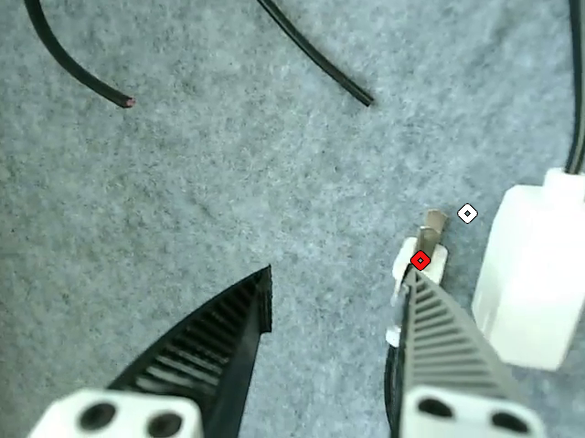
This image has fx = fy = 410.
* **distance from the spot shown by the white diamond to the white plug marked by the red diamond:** 2.2cm.
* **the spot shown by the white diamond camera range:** 13.5cm.
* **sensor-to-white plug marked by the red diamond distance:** 13.6cm.
